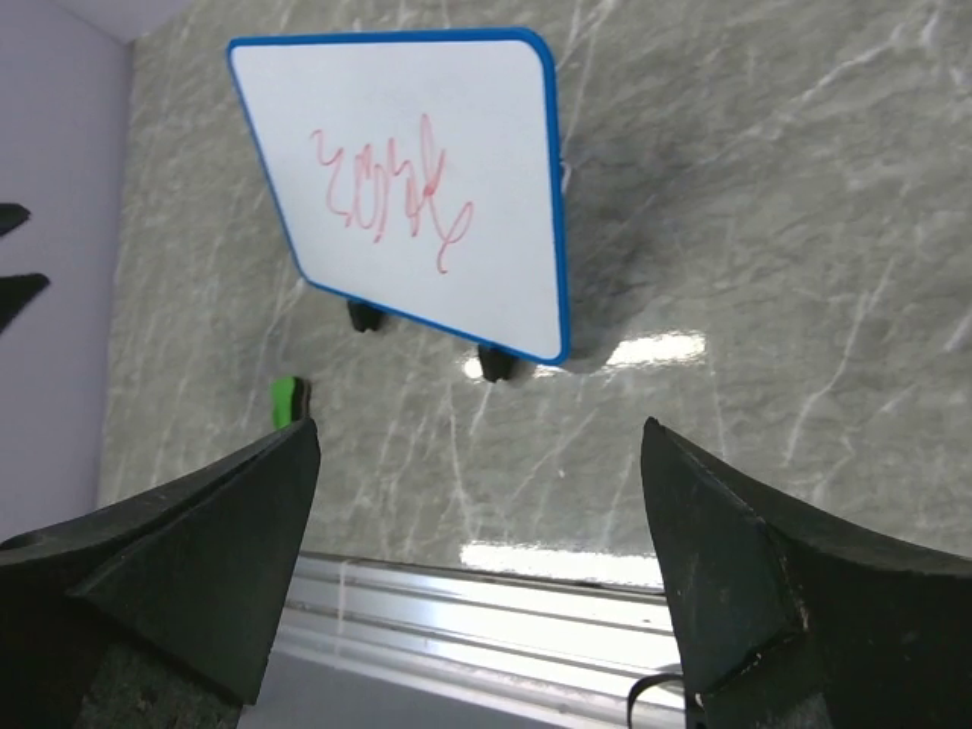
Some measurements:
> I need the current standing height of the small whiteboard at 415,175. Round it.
16cm
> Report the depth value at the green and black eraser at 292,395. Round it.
56cm
